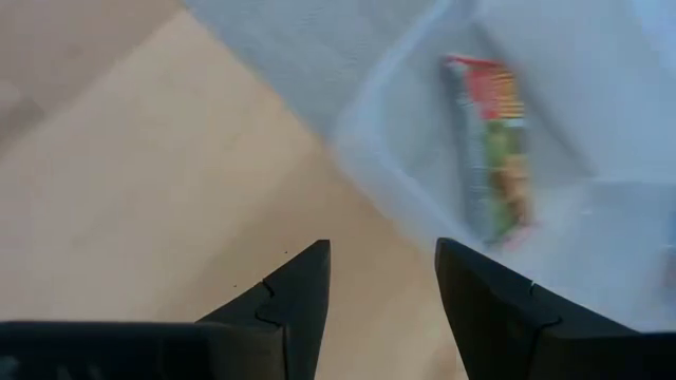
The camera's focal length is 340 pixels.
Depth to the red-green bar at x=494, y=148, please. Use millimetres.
Measured from the camera, the red-green bar at x=494, y=148 is 223 mm away.
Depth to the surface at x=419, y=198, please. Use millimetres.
Measured from the camera, the surface at x=419, y=198 is 219 mm away.
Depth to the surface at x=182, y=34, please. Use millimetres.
Measured from the camera, the surface at x=182, y=34 is 175 mm away.
